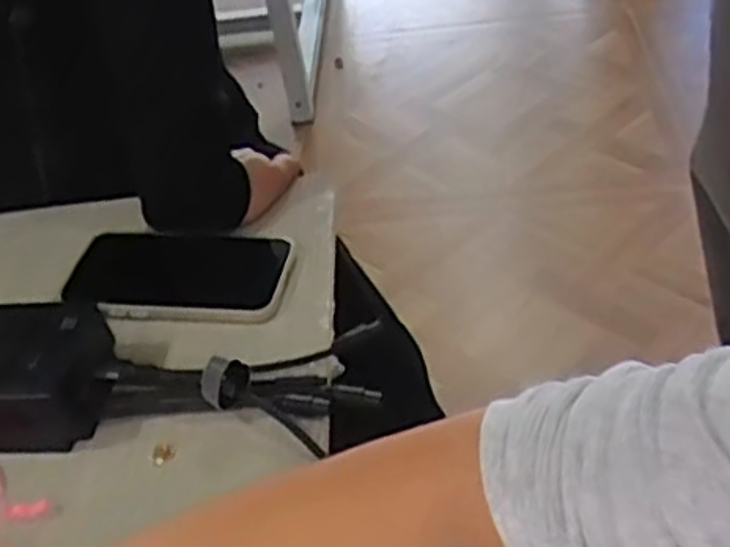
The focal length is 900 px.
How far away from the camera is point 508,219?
1.769 meters

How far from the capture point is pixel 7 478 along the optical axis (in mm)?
492

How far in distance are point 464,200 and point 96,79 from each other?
4.161 feet

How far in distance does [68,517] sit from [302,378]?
14.2cm

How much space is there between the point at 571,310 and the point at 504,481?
1.267 meters

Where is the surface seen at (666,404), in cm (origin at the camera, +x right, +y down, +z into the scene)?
(9.7, 4.2, 28.8)

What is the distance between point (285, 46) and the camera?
2.030 metres

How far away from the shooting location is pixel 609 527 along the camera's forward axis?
0.295 metres

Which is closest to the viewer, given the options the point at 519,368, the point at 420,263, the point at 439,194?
the point at 519,368

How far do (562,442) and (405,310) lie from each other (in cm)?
129.8

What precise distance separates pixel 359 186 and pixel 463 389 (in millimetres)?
546

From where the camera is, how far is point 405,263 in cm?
167.8

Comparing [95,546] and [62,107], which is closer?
[95,546]

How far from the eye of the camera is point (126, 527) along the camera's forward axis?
1.521ft

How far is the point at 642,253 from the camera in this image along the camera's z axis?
163.2 cm

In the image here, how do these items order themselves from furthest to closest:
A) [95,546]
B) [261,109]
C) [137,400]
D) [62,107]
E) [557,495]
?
1. [261,109]
2. [62,107]
3. [137,400]
4. [95,546]
5. [557,495]

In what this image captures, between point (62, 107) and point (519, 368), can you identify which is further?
point (519, 368)

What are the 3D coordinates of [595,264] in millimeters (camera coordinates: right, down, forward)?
(419, -16, 1621)

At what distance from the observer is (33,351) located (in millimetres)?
496

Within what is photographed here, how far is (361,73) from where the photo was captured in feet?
7.294

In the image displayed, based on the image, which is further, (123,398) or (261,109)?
(261,109)

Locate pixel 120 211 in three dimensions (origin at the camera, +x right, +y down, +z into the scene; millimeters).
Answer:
(-169, -43, 621)

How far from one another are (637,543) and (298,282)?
312mm
